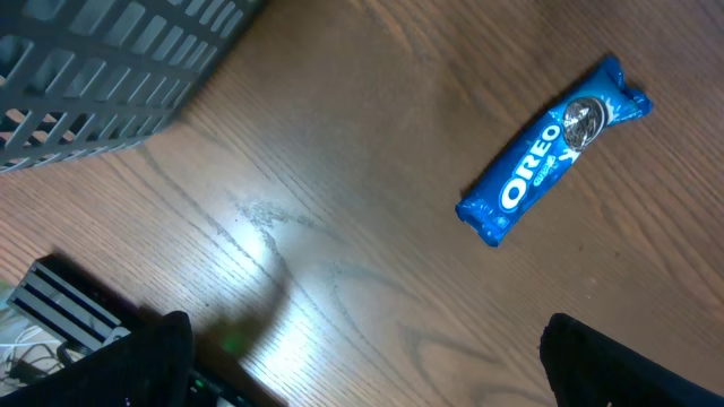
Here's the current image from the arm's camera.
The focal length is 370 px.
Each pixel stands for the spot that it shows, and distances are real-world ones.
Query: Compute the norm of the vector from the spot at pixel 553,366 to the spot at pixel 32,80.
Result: 23.2 centimeters.
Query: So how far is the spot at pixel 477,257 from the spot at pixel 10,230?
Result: 48.4 centimeters.
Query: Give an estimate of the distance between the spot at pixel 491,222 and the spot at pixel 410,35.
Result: 19.1 centimeters.
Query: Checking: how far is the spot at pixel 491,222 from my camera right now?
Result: 34.7 centimeters.
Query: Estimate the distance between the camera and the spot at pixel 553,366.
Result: 9.1 centimeters.
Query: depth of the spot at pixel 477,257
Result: 37.6 centimeters.
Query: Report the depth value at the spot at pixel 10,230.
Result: 37.7 centimeters.
